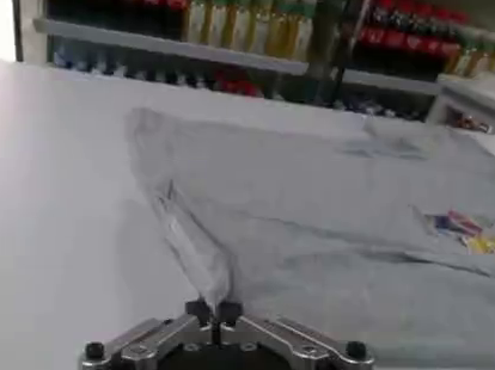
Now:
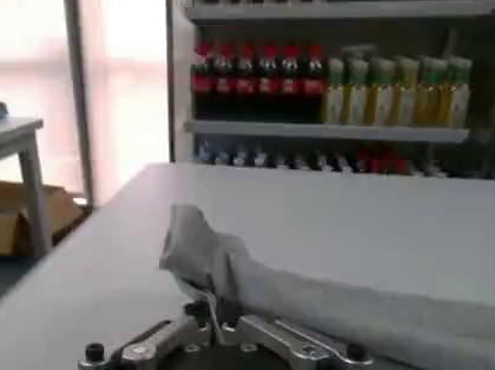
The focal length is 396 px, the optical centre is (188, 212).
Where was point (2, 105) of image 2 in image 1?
out of view
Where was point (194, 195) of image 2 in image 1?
[35, 98]
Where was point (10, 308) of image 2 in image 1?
out of view
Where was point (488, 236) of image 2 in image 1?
[304, 154]
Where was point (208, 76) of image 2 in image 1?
out of view
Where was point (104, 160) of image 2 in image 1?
out of view
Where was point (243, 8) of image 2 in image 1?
out of view
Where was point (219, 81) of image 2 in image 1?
out of view
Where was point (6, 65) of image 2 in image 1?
out of view
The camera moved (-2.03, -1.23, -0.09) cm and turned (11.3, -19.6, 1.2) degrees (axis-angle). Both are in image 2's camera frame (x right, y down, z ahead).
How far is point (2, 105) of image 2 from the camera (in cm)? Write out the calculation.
Same point in image 1: out of view, so can't triangulate
Depth by eye ≈ 110.9 cm
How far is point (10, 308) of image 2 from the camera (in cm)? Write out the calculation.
Same point in image 1: out of view, so can't triangulate
Depth by eye ≈ 29.7 cm
